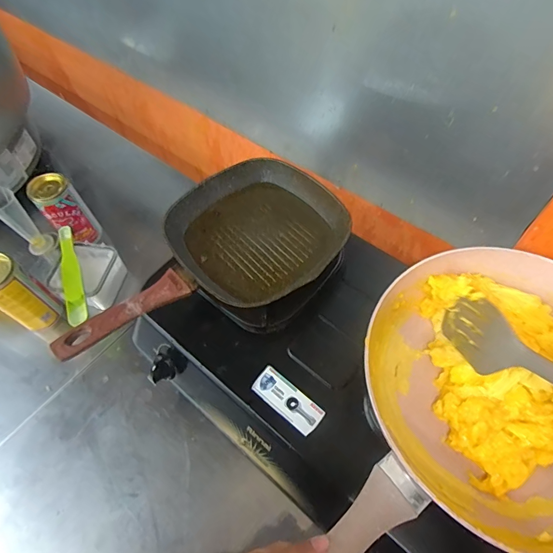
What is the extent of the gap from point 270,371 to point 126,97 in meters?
1.050

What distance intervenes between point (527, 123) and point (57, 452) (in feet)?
2.608

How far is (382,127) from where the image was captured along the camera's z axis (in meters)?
0.618

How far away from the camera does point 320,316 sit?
1.798 feet

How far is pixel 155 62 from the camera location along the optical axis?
4.955 feet

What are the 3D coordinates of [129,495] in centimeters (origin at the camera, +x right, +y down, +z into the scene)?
(-21.0, 31.2, 54.4)

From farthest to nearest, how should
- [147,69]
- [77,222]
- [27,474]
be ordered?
[147,69] → [77,222] → [27,474]

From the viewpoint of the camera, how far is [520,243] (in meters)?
0.493

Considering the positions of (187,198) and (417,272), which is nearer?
(417,272)

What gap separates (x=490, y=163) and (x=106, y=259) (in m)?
0.645

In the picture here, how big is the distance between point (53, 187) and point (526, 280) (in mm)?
764

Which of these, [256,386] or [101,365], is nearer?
[256,386]

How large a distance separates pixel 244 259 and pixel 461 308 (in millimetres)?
298

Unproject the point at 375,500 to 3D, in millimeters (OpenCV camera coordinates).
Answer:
(88, 199, 340)

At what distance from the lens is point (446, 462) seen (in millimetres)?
431

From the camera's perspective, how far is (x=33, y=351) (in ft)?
2.296

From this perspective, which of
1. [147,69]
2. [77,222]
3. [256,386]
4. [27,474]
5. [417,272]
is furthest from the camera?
[147,69]

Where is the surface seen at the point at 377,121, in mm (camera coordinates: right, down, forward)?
(164, -252, 623)

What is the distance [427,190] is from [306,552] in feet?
1.812

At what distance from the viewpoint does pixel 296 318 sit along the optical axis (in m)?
0.546

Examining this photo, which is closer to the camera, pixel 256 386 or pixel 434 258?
pixel 434 258

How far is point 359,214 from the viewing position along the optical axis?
30.97 inches

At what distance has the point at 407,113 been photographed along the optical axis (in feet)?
1.855
